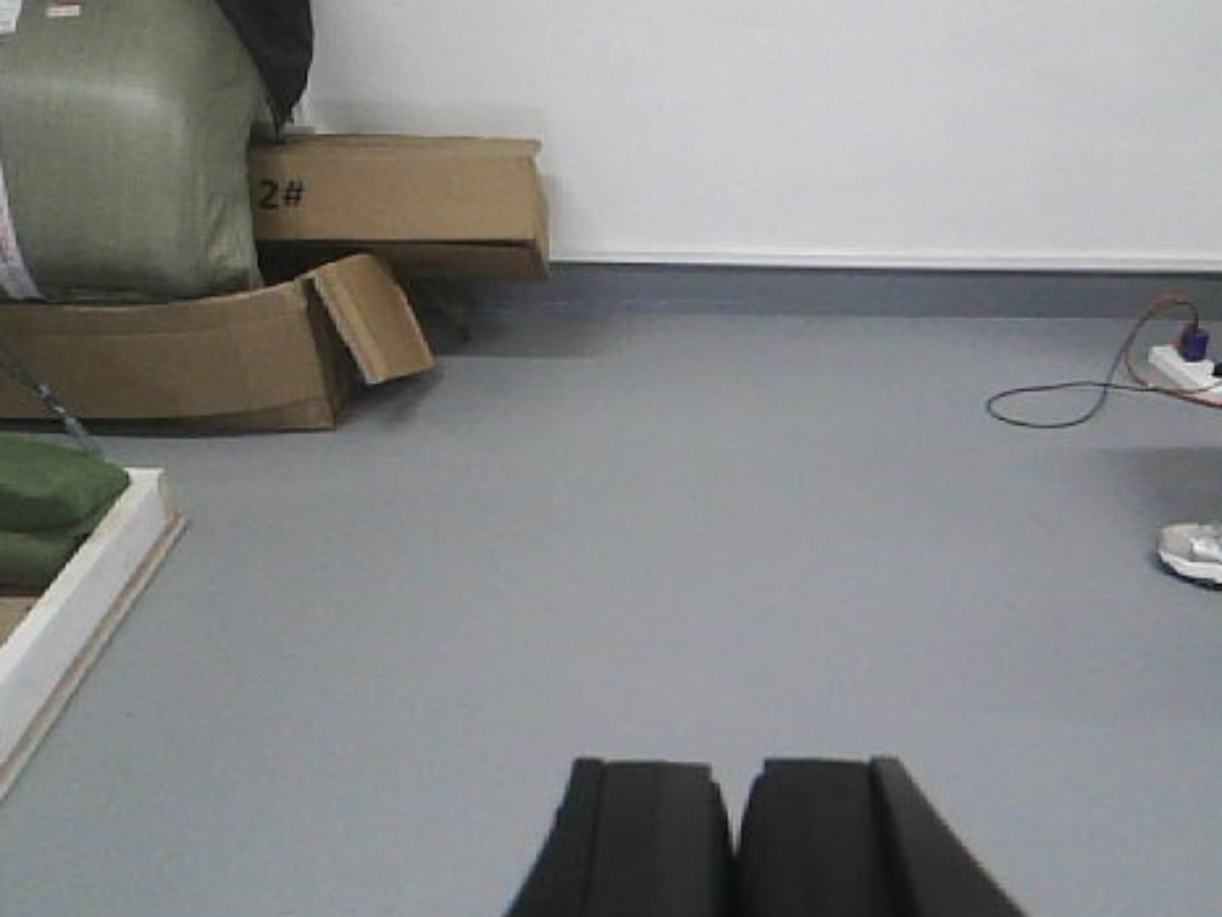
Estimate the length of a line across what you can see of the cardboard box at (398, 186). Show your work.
Real size ≈ 24.5 cm
Opposite edges: (398, 137), (398, 271)
Apparent size = 271 − 137 = 134 px
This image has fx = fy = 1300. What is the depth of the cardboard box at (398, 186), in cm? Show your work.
Depth = focal length × real size ÷ apparent size = 1300 × 24.5 ÷ 134 = 237.7 cm
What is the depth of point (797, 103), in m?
2.50
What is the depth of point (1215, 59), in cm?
245.7
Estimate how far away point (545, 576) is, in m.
1.84
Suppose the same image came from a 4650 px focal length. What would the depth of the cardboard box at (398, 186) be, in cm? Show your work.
Depth = focal length × real size ÷ apparent size = 4650 × 24.5 ÷ 134 = 850.2 cm
